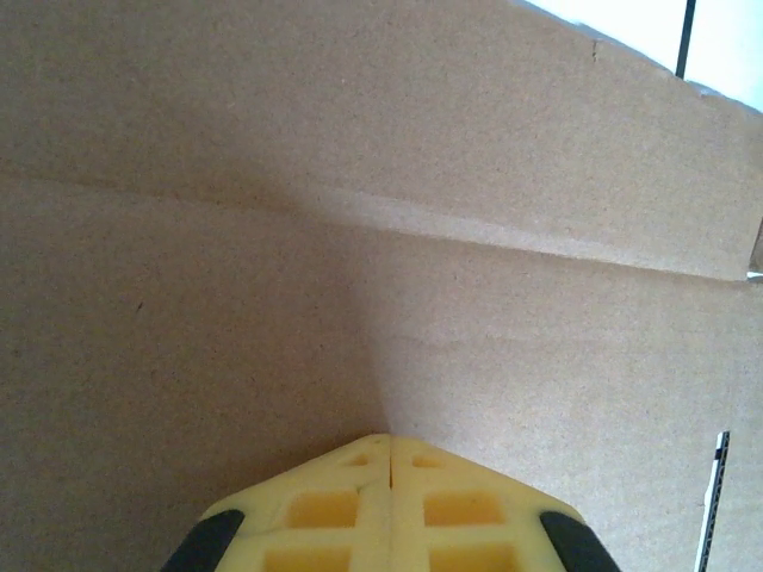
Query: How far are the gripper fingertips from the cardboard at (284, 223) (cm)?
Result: 5.0 centimeters
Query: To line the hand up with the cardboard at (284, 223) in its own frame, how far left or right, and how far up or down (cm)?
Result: left by 1.8 centimeters, up by 4.6 centimeters
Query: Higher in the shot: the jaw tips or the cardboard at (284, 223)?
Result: the cardboard at (284, 223)
